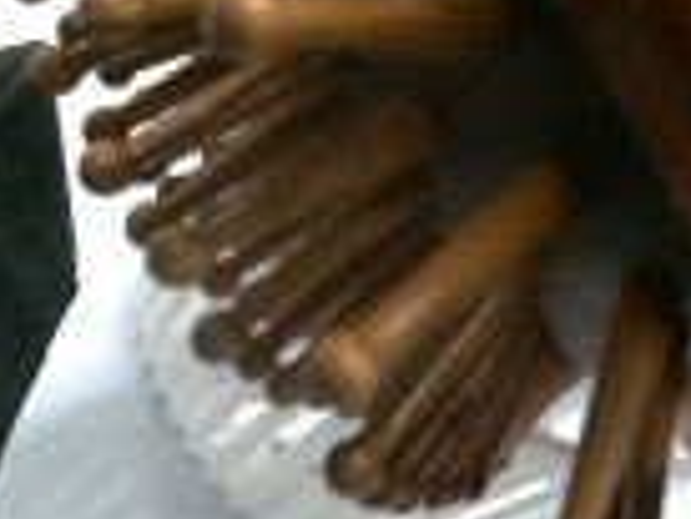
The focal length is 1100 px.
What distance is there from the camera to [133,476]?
0.208 m

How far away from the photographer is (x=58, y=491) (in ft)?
0.658

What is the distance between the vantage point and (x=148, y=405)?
8.45 inches

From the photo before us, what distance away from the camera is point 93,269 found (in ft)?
0.731

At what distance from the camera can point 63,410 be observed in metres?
0.208
